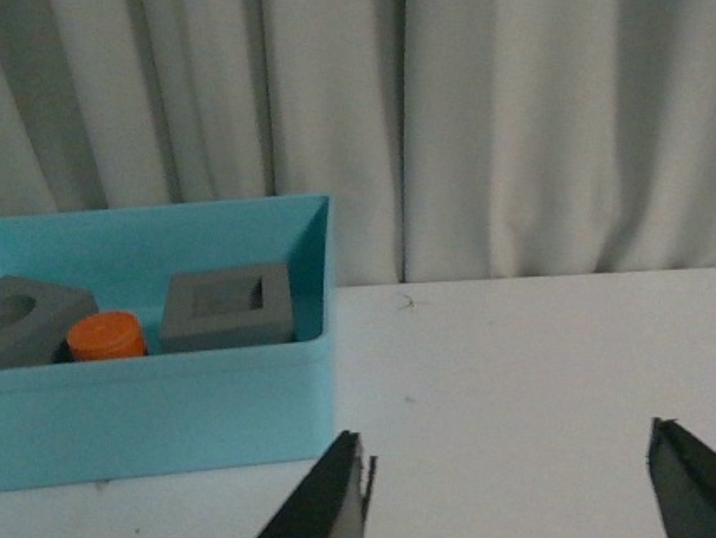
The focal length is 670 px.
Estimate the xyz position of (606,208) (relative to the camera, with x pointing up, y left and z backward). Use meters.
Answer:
(0.058, -0.237, -0.620)

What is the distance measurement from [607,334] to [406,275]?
7.94 inches

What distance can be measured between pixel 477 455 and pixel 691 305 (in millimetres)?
277

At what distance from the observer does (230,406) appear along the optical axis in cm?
43.4

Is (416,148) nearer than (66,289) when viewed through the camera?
No

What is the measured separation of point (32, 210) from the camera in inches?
24.73

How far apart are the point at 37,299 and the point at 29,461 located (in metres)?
0.12

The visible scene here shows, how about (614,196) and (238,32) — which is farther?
(614,196)

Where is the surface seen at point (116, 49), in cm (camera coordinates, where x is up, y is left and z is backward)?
(17.3, 18.9, -55.0)

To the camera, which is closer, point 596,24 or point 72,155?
point 596,24

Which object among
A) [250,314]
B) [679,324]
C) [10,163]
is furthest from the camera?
[10,163]

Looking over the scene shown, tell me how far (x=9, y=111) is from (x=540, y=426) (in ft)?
1.63

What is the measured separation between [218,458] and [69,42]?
13.26 inches

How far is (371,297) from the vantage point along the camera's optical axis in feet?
2.10

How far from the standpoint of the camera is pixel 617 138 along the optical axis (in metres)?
0.58

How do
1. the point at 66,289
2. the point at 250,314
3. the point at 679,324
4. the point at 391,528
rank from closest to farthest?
the point at 391,528, the point at 250,314, the point at 66,289, the point at 679,324

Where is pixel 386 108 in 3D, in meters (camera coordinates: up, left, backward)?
(0.136, -0.025, -0.571)

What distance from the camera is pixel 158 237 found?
2.022ft

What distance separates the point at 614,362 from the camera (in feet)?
1.72

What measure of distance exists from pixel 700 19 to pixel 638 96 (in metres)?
0.08

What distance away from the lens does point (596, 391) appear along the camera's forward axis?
0.50 meters

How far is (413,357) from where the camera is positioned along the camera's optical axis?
553 millimetres

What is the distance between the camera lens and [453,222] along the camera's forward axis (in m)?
0.62
